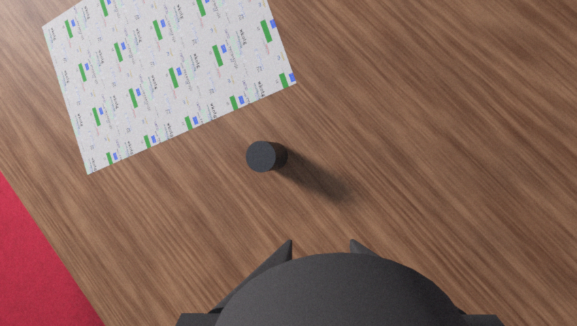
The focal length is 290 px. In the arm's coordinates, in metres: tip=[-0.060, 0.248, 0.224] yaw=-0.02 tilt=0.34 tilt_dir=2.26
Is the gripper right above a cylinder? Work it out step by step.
Cylinder: pixel (266, 156)
Where the gripper would land: (345, 196)
Gap right in the picture ≈ -0.068 m
Gap up in the picture ≈ 0.042 m
Picture right, in the arm's axes = (cos(yaw), sin(yaw)) = (cos(-0.02), sin(-0.02)) = (1.000, -0.020)
Picture up, in the arm's axes = (-sin(yaw), cos(yaw)) = (0.020, 1.000)
Move = gap right × picture right + gap up × picture up = -0.068 × (1.000, -0.020) + 0.042 × (0.020, 1.000) = (-0.067, 0.043) m
New position = tip + move = (-0.060, 0.248) + (-0.067, 0.043) = (-0.127, 0.291) m
Length of the move = √((-0.067)² + 0.043²) = 0.080 m
Lined up (within 0.02 m)? 0.080 ≥ 0.02, so no
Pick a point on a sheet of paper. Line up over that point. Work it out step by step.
Sheet of paper: pixel (160, 68)
Where the gripper would land: (345, 196)
Gap right in the picture ≈ -0.214 m
Gap up in the picture ≈ 0.147 m
Picture right, in the arm's axes = (cos(yaw), sin(yaw)) = (cos(-0.02), sin(-0.02)) = (1.000, -0.020)
Picture up, in the arm's axes = (-sin(yaw), cos(yaw)) = (0.020, 1.000)
Move = gap right × picture right + gap up × picture up = -0.214 × (1.000, -0.020) + 0.147 × (0.020, 1.000) = (-0.211, 0.151) m
New position = tip + move = (-0.060, 0.248) + (-0.211, 0.151) = (-0.271, 0.399) m
Length of the move = √((-0.211)² + 0.151²) = 0.259 m
Lined up before moving (within 0.02 m)? 0.259 ≥ 0.02, so no
